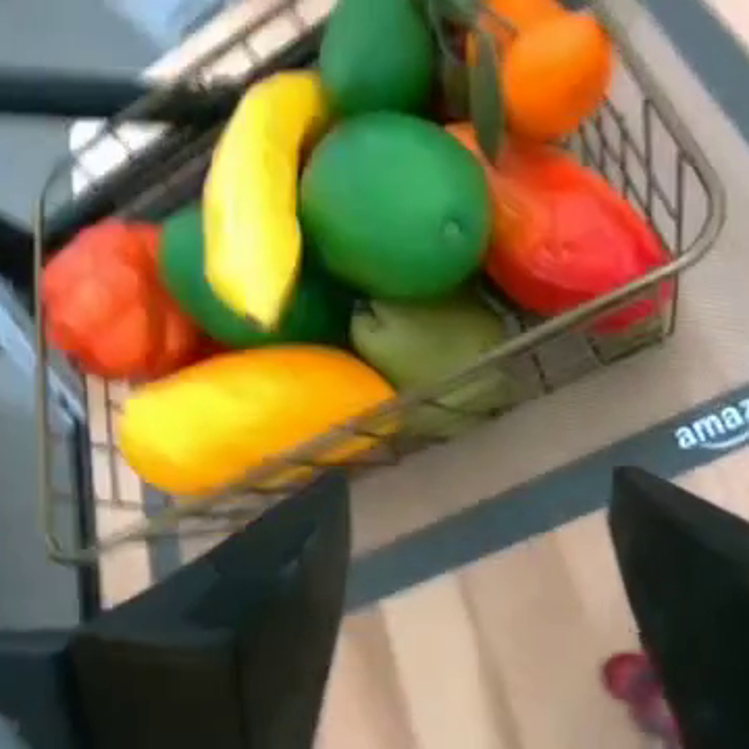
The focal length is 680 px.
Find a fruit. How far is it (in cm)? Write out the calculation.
Pixel: (396, 200)
Edge pixels: (300, 205), (487, 205)
Size in pixels = 487 - 300 = 187 px
Real size: about 6.5 cm
Distance = focal length * real size / size in pixels = 680 * 6.5 / 187 = 23.6 cm
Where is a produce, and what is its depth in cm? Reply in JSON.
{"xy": [252, 229], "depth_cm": 22.5}
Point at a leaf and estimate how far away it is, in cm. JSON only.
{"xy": [483, 75], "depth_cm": 24.3}
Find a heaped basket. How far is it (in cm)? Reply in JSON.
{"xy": [635, 144], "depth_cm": 33.7}
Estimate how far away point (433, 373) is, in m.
0.277
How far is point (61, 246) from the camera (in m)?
0.491
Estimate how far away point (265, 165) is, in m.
0.242
